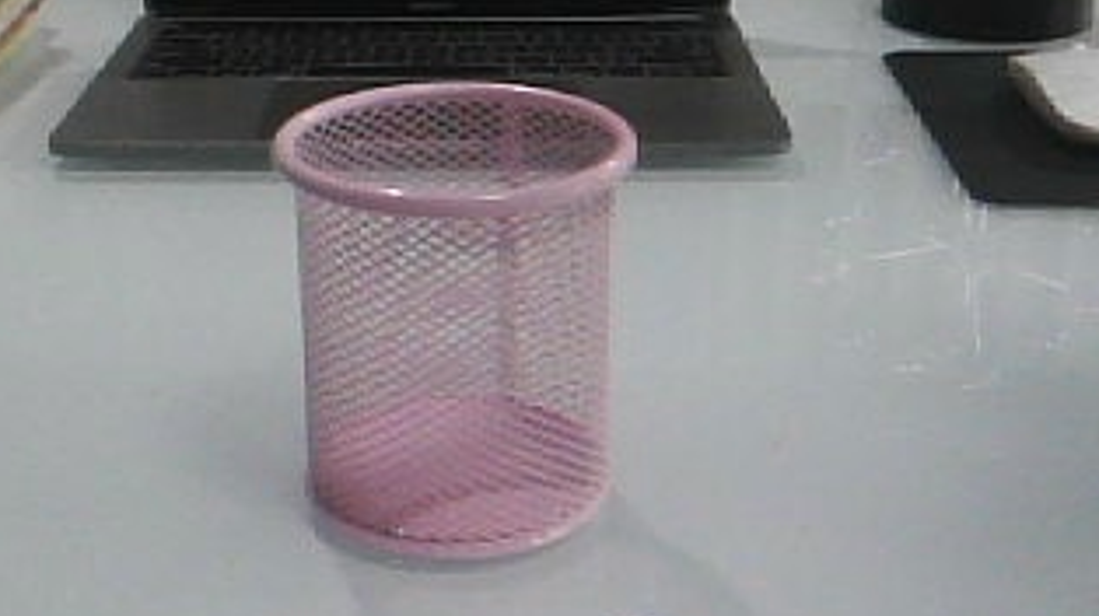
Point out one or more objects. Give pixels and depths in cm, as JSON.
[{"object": "white computer mouse", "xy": [1093, 92], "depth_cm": 70.2}, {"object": "pink mesh pen holder", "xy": [460, 236], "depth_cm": 39.4}]
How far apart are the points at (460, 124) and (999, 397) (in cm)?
18.5
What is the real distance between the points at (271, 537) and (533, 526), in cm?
7.0
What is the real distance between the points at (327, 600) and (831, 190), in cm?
33.6
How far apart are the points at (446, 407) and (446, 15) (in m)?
0.51
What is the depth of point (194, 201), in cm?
68.4
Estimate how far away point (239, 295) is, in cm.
59.1
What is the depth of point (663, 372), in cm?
53.3
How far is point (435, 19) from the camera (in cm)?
88.5
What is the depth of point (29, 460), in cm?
48.5
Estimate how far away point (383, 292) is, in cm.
40.4
